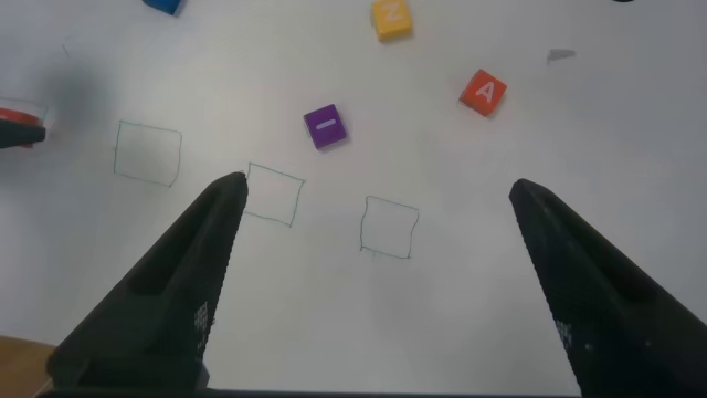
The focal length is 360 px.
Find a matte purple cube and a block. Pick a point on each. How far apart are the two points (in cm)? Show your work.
Matte purple cube: at (323, 121), depth ≈ 31.4 cm
Block: at (482, 94), depth ≈ 32.1 cm
Offset across the image ≈ 14.4 cm
Depth offset = 32.1 - 31.4 = 0.7 cm
Total distance = sqrt(offset across the image^2 + depth offset^2) = sqrt(14.4^2 + 0.7^2) = 14.4 cm
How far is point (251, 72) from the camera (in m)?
0.328
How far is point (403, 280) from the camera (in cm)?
32.9
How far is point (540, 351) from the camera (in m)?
0.332
